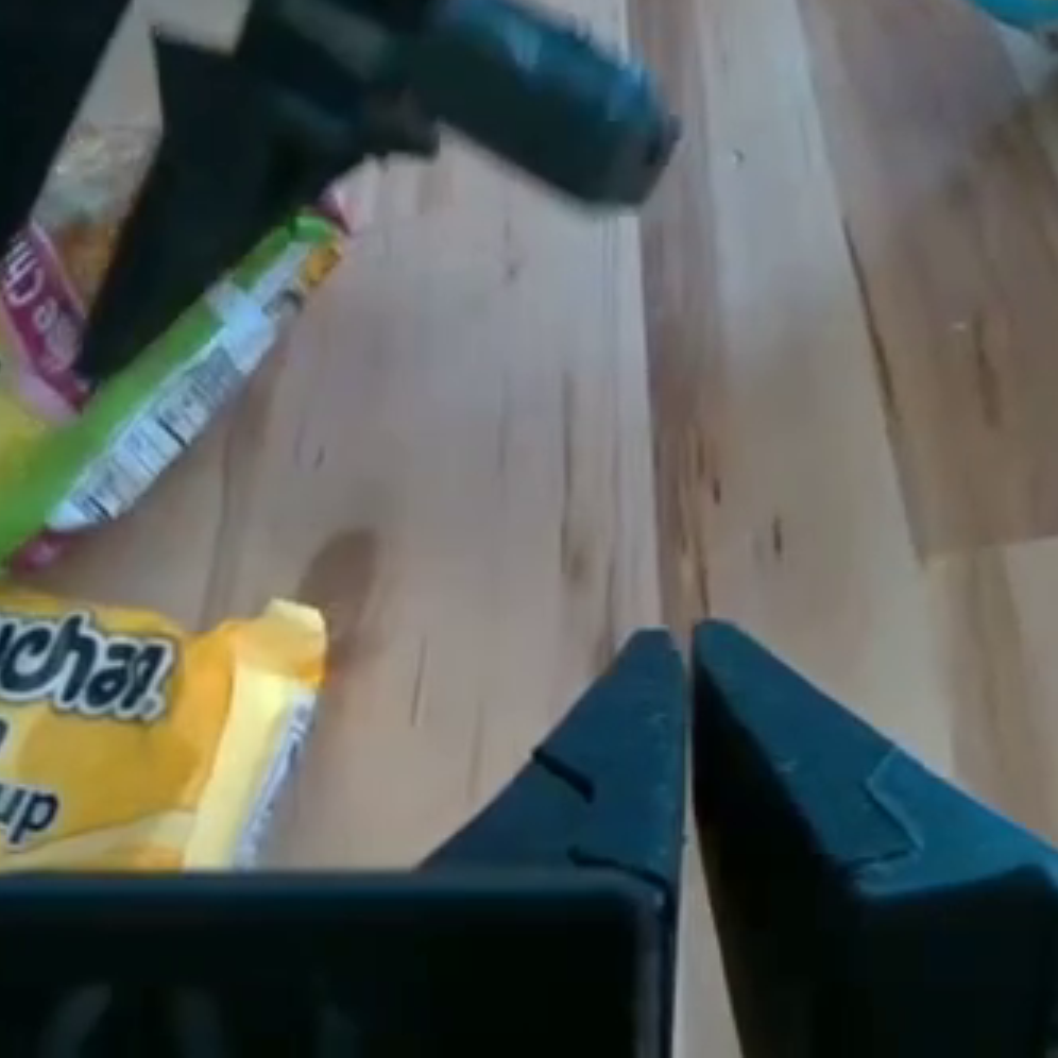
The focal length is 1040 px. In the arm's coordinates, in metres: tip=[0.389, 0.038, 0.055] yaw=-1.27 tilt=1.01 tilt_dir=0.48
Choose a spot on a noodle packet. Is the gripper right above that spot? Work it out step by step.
Noodle packet: pixel (4, 454)
Where the gripper would land: (768, 839)
Offset right in the image: about -0.139 m
Offset up in the image: about 0.078 m
Image right, in the arm's axes = (cos(yaw), sin(yaw)) = (cos(-1.27), sin(-1.27)) = (0.296, -0.955)
Image up, in the arm's axes = (-sin(yaw), cos(yaw)) = (0.955, 0.296)
Move = offset right * image right + offset up * image up = -0.139 * (0.296, -0.955) + 0.078 * (0.955, 0.296) = (0.033, 0.156) m
Target = tip + move = (0.389, 0.038) + (0.033, 0.156) = (0.422, 0.194) m
Length of the move = sqrt(0.033^2 + 0.156^2) = 0.159 m
Lined up (within 0.02 m)? 0.159 >= 0.02, so no
